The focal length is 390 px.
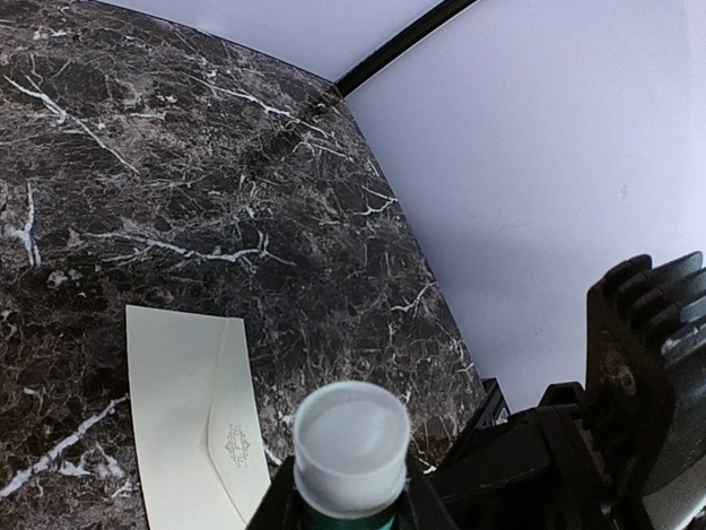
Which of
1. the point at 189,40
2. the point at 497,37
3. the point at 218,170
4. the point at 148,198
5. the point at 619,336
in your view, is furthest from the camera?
the point at 497,37

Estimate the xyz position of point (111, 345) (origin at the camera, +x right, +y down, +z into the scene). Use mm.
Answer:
(-170, 57, 233)

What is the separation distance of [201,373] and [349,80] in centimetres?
76.2

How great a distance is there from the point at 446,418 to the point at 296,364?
287 mm

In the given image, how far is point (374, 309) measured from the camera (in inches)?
20.11

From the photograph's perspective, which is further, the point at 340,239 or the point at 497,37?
the point at 497,37

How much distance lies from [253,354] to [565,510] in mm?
285

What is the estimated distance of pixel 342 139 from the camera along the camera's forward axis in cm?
67.5

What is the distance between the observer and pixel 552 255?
659 millimetres

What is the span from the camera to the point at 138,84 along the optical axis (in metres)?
0.35

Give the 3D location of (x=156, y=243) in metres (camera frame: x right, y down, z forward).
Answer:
(-0.166, -0.018, 0.299)

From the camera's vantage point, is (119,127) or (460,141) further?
(460,141)

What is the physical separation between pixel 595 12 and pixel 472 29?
26.4 centimetres

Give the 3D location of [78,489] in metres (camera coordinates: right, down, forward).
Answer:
(-0.168, 0.139, 0.169)

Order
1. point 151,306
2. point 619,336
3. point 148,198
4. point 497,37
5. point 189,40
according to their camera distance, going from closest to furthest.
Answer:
point 619,336 → point 151,306 → point 148,198 → point 189,40 → point 497,37

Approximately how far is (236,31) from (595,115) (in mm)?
652

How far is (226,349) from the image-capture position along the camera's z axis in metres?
0.31

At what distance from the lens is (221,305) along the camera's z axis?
326 mm

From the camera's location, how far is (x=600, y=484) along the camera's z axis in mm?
92

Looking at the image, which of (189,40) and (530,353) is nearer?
(189,40)

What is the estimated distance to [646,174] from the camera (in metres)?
0.54

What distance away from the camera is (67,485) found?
0.16m

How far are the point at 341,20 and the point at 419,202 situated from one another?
402mm
